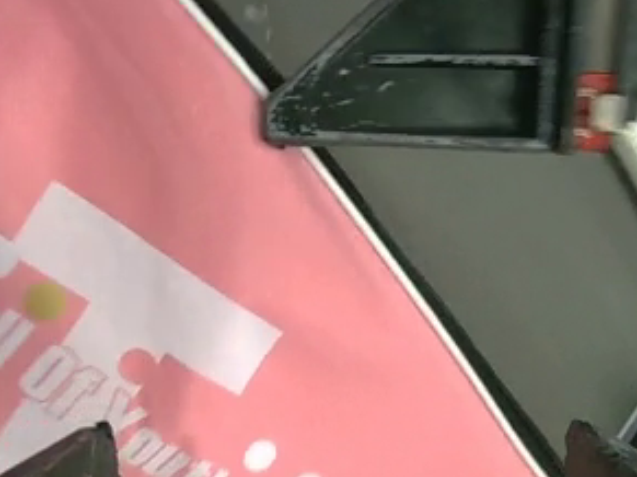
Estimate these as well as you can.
Need the closer of the point at (303, 143) and the point at (548, 364) to the camera.
the point at (303, 143)
Need the closer of the point at (504, 119) and the point at (469, 257) to the camera.
the point at (504, 119)
Need the closer of the point at (578, 333) and the point at (410, 92) to the camera.
the point at (410, 92)
how far apart the point at (410, 92) and the point at (504, 119)
0.027 meters
please estimate depth for the point at (565, 346)
0.491 meters
I'm wondering how far the point at (303, 143) is from the point at (565, 346).
0.290 meters
